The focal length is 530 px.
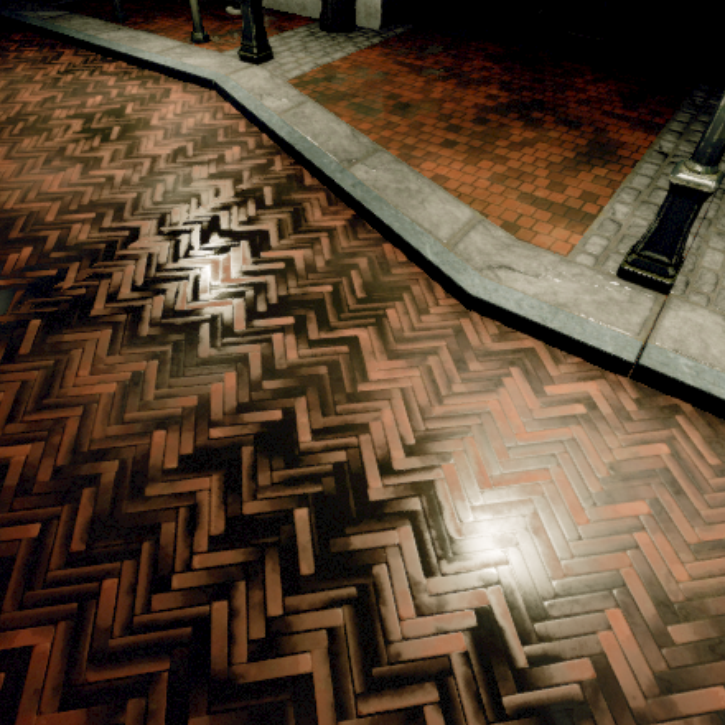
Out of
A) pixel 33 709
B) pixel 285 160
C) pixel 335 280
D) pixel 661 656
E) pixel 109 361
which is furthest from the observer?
pixel 285 160

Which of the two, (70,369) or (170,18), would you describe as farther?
(170,18)

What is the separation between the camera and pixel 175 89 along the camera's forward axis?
6964 mm

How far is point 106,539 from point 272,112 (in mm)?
5172

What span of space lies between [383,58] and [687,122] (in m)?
4.19

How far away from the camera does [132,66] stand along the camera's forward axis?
24.8 ft

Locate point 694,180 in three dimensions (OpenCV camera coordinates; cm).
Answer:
(217, -120, 346)

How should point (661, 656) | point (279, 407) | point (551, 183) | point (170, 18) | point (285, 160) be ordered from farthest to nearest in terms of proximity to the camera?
point (170, 18) → point (285, 160) → point (551, 183) → point (279, 407) → point (661, 656)

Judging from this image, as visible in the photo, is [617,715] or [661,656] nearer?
[617,715]

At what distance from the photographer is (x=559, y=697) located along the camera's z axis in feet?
7.55

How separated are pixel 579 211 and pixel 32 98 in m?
6.87

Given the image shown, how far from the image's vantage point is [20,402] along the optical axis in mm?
3261

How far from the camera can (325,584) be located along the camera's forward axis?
258 centimetres

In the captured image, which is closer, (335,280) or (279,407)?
(279,407)

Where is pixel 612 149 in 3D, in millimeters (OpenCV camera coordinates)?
(2724, -2342, 5746)

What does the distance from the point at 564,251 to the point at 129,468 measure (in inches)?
143

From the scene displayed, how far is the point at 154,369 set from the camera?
3483 mm

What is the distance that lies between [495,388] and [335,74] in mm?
5712

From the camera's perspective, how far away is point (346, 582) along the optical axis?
8.50ft

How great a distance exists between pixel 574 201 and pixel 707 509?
3.05m

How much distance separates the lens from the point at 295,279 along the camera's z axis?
13.8 ft

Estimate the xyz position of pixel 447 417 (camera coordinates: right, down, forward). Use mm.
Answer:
(523, 335, 3298)

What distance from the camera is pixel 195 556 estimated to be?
2.65 meters
